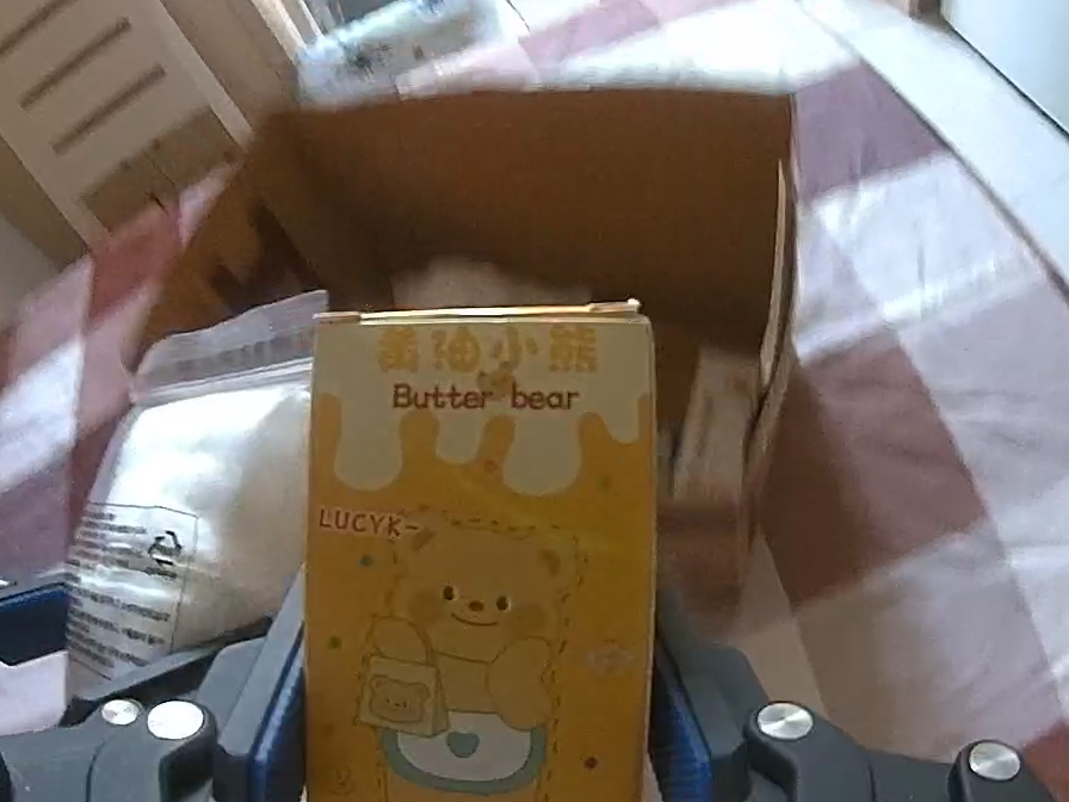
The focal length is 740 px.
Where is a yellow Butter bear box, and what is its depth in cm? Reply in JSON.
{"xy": [481, 488], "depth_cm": 9.2}
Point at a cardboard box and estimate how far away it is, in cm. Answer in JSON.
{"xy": [660, 197], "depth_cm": 28.3}
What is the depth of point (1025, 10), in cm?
103.1
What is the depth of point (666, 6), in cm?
51.2
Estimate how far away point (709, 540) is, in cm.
20.1
